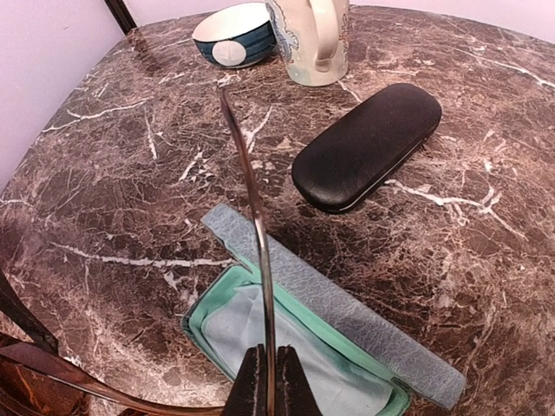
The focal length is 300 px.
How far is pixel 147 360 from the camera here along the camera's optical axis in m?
0.209

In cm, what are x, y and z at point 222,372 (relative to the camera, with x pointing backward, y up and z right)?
(-19.4, -12.0, -3.4)

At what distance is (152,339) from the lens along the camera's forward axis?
21.8 cm

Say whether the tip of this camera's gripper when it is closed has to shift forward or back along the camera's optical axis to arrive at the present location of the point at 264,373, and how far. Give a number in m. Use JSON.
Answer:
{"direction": "back", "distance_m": 0.017}

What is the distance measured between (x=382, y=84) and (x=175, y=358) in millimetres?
341

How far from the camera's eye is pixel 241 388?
0.068 metres

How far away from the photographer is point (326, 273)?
0.216 meters

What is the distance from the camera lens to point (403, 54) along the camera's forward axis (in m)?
0.323

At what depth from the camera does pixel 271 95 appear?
0.328m

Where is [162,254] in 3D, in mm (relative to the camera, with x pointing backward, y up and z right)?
(-256, -41, -97)

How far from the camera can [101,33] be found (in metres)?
0.575

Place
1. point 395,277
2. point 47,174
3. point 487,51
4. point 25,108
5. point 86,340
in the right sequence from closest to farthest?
point 395,277
point 86,340
point 487,51
point 47,174
point 25,108

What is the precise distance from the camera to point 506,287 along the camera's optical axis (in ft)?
0.566

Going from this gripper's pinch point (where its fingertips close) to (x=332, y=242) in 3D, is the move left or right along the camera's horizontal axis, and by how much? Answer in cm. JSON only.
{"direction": "right", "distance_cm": 4.9}

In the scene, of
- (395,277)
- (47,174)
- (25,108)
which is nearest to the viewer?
(395,277)

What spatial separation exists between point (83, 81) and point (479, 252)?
0.724 m

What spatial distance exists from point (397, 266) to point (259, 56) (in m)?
0.290

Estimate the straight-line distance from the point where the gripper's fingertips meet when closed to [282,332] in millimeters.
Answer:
100

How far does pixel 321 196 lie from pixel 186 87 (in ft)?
0.901

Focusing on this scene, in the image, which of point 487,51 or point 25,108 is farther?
point 25,108

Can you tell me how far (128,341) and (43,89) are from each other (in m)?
0.590

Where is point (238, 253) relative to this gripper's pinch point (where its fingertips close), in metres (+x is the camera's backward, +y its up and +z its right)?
(-0.052, 0.030, -0.016)

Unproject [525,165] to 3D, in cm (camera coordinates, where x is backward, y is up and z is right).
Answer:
(-21.3, 4.2, 25.0)

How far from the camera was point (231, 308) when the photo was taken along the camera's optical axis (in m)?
0.210

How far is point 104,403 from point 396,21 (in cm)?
59.7

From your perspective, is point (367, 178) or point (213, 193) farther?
point (213, 193)

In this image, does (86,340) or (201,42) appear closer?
(86,340)
